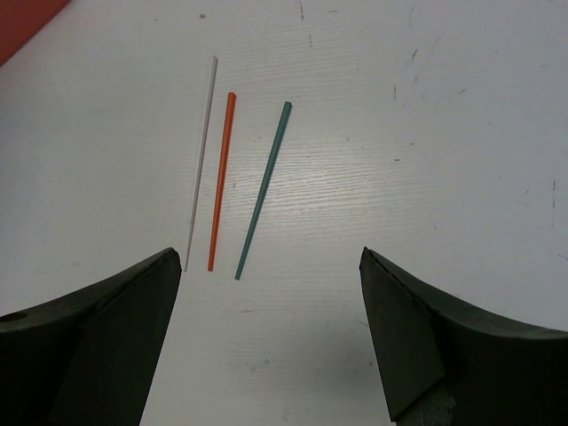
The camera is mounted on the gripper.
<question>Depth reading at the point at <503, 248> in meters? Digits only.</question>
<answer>0.316</answer>
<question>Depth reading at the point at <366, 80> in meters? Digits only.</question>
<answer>0.350</answer>
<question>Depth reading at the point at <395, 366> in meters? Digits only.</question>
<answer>0.105</answer>
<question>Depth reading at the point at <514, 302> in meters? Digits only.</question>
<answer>0.311</answer>
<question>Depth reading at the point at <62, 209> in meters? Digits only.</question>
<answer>0.392</answer>
